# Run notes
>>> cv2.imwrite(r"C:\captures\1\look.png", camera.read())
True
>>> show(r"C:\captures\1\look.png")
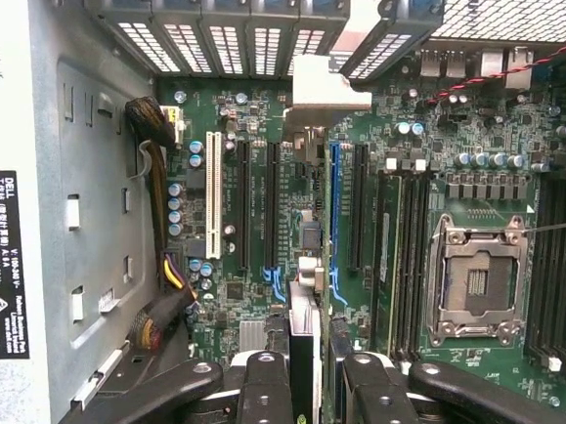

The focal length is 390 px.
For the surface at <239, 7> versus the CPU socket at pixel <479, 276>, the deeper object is the CPU socket at pixel <479, 276>.
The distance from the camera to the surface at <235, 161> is twenty-seven centimetres.
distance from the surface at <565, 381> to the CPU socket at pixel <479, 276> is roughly twelve centimetres
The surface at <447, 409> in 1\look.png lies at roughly nine centimetres from the camera.
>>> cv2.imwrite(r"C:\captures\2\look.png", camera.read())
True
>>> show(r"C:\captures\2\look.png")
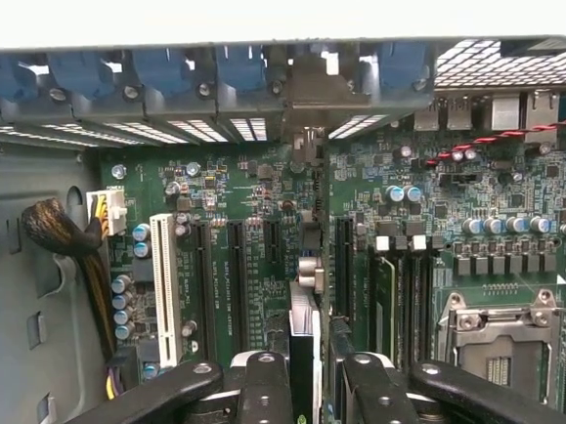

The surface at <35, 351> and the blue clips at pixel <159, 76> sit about fourteen centimetres from each other.
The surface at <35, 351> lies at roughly sixteen centimetres from the camera.
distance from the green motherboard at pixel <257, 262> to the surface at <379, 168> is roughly nine centimetres
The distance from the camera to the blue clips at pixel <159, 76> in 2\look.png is ten centimetres.
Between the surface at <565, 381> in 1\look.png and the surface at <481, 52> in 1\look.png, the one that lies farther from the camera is the surface at <565, 381> in 1\look.png.
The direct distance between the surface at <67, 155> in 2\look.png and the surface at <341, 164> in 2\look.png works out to fifteen centimetres.
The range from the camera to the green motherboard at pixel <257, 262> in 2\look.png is twenty-two centimetres.
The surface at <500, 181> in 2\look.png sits twenty-two centimetres from the camera.
